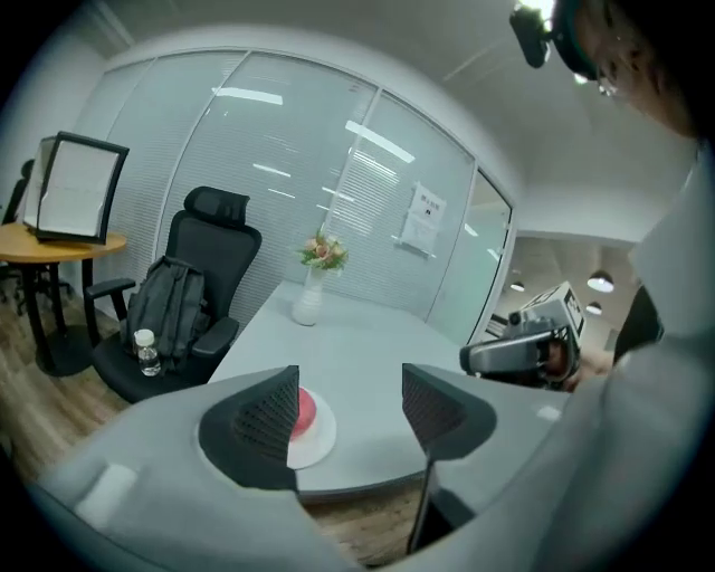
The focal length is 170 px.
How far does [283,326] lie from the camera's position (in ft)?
1.64

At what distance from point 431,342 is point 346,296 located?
2.062 feet

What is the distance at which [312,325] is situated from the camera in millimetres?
577

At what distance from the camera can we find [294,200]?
952mm

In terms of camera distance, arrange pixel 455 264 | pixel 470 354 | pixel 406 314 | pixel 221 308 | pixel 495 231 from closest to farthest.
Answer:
pixel 470 354 → pixel 221 308 → pixel 406 314 → pixel 455 264 → pixel 495 231

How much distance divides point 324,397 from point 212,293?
73.2cm

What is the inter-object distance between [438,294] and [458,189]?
3.267 ft

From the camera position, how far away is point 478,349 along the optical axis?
131 mm

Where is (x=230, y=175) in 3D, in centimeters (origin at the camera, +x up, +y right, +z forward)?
(67.1, -77.7, 79.5)

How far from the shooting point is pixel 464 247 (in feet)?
4.89

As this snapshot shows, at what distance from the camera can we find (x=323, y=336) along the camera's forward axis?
1.739 ft

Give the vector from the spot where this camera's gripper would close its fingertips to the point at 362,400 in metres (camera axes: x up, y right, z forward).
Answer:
(-0.191, 0.005, 0.202)

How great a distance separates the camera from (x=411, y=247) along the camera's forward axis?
4.122 feet

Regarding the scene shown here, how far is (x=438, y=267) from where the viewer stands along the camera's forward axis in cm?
137.7

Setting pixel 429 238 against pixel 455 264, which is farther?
pixel 455 264

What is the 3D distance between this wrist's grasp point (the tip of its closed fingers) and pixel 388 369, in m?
0.41

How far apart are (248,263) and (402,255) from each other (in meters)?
1.02

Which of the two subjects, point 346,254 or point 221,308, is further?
point 221,308

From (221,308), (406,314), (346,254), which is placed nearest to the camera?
(346,254)

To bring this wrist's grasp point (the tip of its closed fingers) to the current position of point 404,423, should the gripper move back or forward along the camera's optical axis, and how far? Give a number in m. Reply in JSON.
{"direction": "forward", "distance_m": 0.161}

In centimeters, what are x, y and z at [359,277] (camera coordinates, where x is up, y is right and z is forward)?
(4.5, 2.1, 118.0)

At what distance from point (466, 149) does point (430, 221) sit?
3.077 ft

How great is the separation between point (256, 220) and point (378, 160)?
0.92 metres

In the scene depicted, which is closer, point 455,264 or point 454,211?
point 454,211

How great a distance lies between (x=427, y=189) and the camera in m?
1.20

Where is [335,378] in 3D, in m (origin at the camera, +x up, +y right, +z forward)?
(-0.218, -0.047, 0.359)

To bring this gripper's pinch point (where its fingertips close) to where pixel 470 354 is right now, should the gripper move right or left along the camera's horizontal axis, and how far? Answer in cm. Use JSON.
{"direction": "right", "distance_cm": 10.0}
